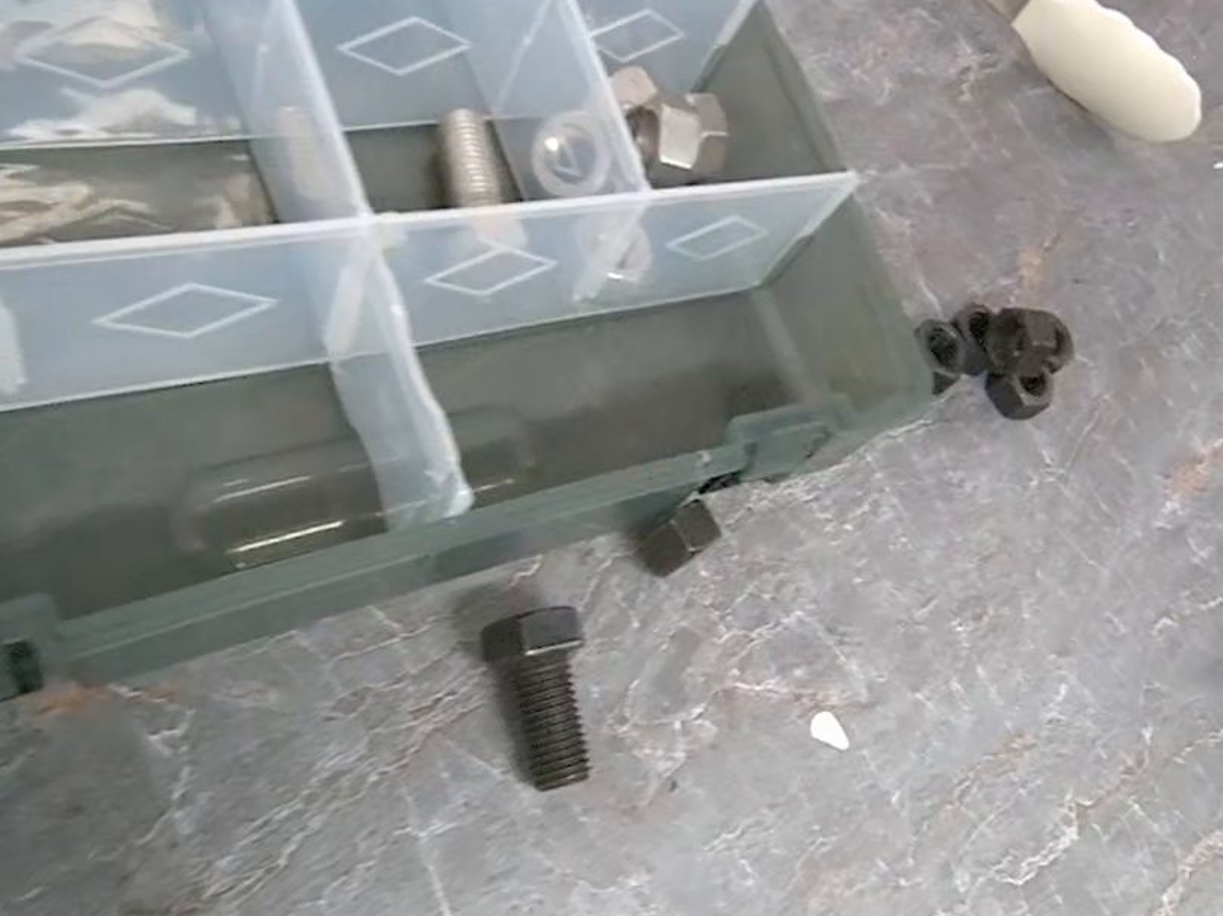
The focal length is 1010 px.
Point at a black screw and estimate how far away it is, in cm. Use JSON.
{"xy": [529, 641], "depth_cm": 24.0}
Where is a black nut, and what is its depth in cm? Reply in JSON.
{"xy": [1013, 389], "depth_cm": 35.6}
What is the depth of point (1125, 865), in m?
0.33
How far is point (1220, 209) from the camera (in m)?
0.47
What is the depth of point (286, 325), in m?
0.24
